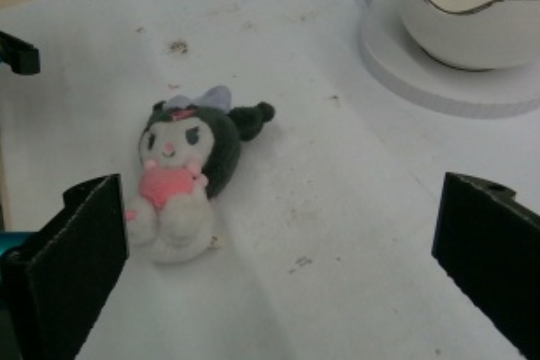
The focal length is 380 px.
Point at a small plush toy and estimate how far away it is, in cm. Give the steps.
Location: (197, 130)
Edges: (140, 150), (221, 187)
Size in pixels = √((221 - 140)² + (187 - 150)²) = 89 px
Physical size ≈ 5.5 cm
Depth = focal length · physical size / size in pixels = 380 · 5.5 / 89 = 23.5 cm
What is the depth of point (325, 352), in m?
0.197
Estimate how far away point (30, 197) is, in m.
0.270
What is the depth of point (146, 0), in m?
0.414
